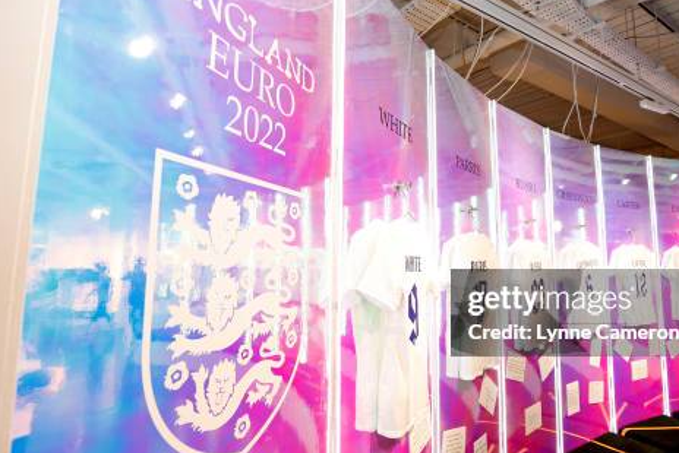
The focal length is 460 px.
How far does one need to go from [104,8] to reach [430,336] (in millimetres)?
1934

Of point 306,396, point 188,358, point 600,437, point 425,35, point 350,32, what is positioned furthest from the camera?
point 425,35

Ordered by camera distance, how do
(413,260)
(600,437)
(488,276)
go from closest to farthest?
(413,260) < (488,276) < (600,437)

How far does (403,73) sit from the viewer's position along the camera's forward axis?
2085mm

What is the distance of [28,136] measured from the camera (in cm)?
78

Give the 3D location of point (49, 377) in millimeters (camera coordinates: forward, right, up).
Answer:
(788, -465, -243)

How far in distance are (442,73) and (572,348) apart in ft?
8.07

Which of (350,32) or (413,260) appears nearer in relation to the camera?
(350,32)

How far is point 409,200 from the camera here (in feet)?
6.86

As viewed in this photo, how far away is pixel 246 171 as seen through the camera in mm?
1194

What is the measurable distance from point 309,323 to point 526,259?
2252 mm

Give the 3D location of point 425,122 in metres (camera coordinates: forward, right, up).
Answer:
(2.31, 0.44, 0.53)

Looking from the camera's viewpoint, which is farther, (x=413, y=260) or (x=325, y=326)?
(x=413, y=260)

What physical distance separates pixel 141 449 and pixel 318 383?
629 millimetres

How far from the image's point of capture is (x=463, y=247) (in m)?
2.56

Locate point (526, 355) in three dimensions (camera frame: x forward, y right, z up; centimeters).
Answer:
(314, 129, -89)

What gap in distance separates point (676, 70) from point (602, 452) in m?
4.12

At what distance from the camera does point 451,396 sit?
241 centimetres

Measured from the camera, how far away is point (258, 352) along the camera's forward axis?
1201 mm

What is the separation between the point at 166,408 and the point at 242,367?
0.70ft

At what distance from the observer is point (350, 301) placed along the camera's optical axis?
5.55 feet

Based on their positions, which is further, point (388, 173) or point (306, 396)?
point (388, 173)

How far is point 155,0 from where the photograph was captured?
0.99 meters
